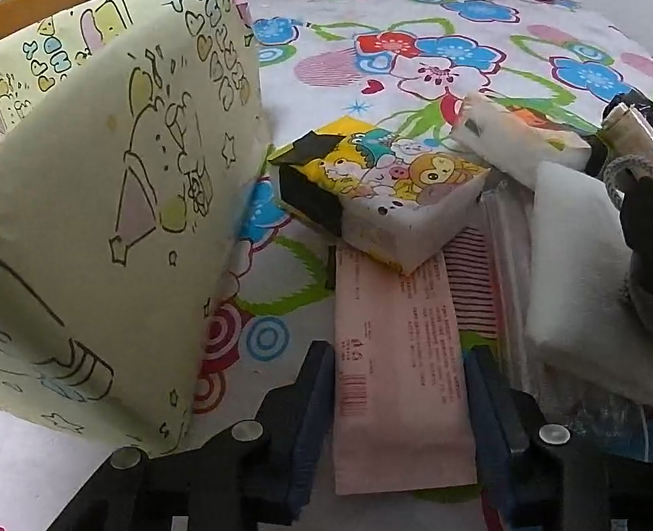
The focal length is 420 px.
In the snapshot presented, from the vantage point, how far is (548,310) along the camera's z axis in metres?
0.091

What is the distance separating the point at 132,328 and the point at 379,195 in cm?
8.8

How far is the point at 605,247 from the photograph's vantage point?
97mm

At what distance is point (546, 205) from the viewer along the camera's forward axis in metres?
0.110

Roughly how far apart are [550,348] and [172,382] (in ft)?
0.325

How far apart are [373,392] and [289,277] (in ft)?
0.193

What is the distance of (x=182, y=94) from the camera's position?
107 millimetres

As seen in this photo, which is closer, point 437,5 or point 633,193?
point 633,193

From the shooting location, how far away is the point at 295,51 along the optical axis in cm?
29.6

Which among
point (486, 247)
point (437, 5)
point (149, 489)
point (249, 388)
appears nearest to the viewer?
point (149, 489)

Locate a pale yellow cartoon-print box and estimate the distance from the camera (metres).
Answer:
(76,195), 0.068 metres

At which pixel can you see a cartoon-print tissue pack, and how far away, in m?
(386, 188), 0.140 m

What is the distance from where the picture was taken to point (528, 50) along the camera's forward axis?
0.910 feet

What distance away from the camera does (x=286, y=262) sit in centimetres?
15.9

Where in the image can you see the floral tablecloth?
[460, 46]

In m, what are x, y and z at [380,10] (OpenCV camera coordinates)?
(0.045, -0.254, 0.356)

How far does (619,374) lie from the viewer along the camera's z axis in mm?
83

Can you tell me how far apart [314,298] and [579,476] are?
105 mm

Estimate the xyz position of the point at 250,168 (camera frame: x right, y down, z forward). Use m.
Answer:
(-0.033, -0.041, 0.172)

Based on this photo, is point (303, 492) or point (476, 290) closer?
point (303, 492)

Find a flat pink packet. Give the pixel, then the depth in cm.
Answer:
(392,316), 12.7 cm
